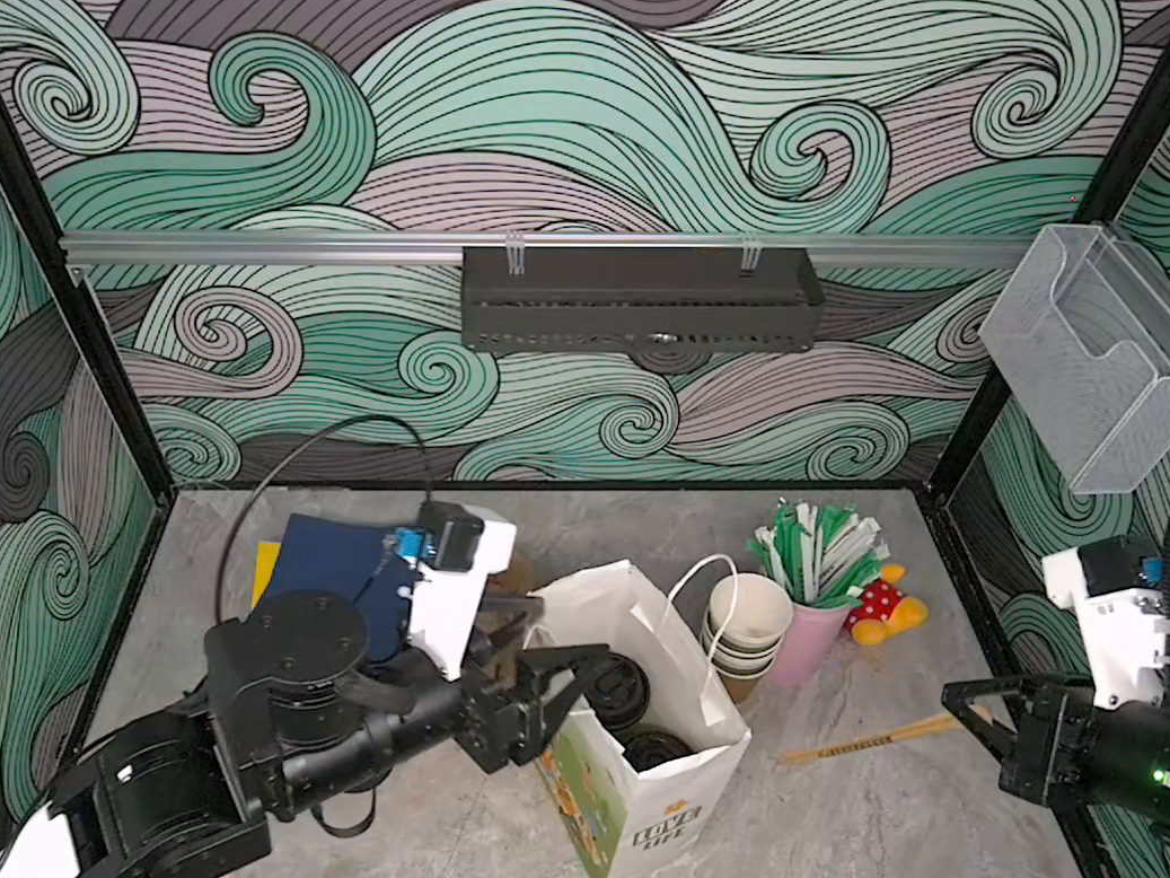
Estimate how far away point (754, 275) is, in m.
0.97
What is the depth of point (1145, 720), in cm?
41.9
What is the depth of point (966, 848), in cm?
88.7
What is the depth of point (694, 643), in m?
0.75
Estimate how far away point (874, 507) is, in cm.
122.1
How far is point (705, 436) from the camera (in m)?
1.21
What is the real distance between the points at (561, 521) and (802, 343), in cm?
41.8
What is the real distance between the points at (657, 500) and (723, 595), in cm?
34.8
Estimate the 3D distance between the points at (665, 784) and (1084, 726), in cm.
30.9
